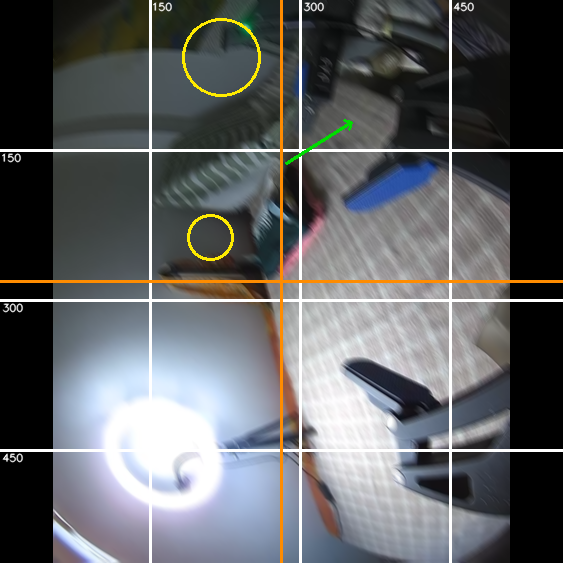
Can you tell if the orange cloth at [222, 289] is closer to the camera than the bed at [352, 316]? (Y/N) N
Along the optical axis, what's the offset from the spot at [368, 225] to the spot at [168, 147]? It's 0.555 metres farther away.
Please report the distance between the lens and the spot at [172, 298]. That's 0.548 metres.
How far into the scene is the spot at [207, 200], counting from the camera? Around 0.702 metres.
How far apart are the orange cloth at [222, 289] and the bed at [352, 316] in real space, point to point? The distance is about 0.402 metres.
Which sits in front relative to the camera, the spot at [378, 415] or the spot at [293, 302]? The spot at [378, 415] is closer.
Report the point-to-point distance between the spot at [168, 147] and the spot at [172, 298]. It comes to 0.900 metres.
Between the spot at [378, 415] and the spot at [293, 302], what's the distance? Around 0.305 metres.
